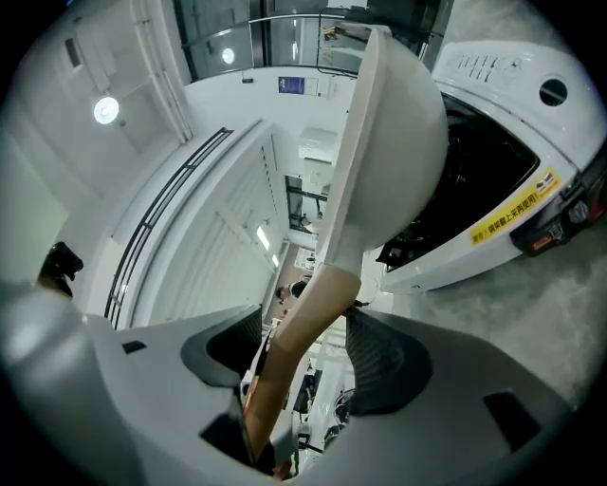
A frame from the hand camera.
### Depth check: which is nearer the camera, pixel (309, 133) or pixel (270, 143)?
Between pixel (309, 133) and pixel (270, 143), the one that comes first in depth is pixel (309, 133).

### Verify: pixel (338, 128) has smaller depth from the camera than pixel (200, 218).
no

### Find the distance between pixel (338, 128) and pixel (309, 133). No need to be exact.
Pixel (338, 128) and pixel (309, 133) sit about 0.5 metres from each other.

